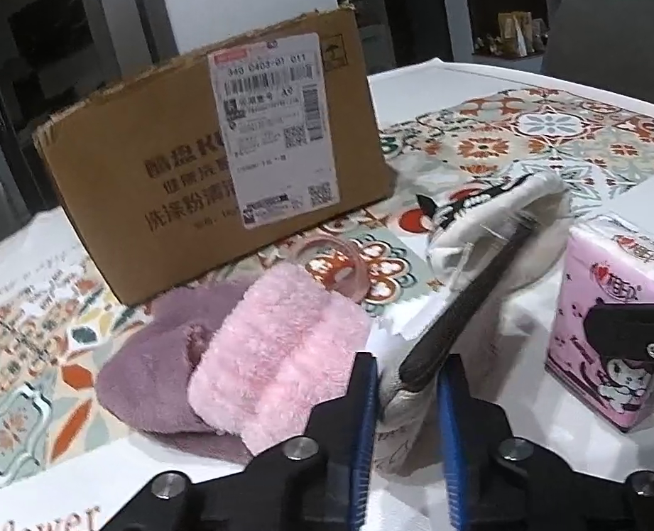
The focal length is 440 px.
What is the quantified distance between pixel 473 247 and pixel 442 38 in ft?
9.940

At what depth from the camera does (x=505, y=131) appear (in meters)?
0.403

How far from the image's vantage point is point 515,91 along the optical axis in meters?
0.507

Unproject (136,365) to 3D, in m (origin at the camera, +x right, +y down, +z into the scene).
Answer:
(-0.095, 0.048, 0.196)

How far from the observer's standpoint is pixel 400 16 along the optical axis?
10.153ft

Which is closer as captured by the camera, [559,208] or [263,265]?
[559,208]

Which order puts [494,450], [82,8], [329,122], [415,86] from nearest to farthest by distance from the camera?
[494,450] → [329,122] → [415,86] → [82,8]

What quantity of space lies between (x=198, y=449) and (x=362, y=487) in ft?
0.480

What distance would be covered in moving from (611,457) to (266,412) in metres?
0.131

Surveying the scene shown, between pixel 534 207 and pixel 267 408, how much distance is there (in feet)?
0.567

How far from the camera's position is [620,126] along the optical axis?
356 millimetres

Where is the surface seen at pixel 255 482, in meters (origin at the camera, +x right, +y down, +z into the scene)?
(-0.014, 0.038, 0.070)

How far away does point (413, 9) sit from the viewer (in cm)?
287.9

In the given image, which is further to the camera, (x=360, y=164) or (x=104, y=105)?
(x=360, y=164)

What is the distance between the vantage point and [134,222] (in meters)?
0.283

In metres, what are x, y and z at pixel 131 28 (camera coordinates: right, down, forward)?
(-0.756, -0.838, 1.315)

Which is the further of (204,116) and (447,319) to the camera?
(204,116)

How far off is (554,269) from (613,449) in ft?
0.387

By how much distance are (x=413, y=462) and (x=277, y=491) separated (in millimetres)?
110

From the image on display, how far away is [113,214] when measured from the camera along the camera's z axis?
275mm

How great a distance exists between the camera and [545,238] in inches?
8.96

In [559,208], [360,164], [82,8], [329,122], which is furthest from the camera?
[82,8]

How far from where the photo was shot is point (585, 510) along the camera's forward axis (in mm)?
55
